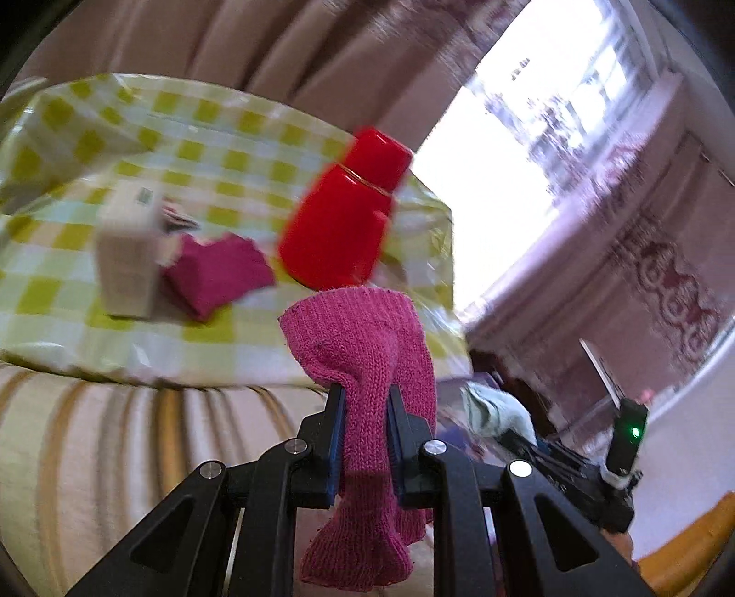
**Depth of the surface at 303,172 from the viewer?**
Somewhere near 59.8 cm.

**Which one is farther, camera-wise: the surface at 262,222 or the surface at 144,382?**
My answer is the surface at 262,222.

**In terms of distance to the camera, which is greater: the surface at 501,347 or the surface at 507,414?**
I think the surface at 501,347.

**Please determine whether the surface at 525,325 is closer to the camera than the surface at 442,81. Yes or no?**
no

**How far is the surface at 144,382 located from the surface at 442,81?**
~82.8 cm

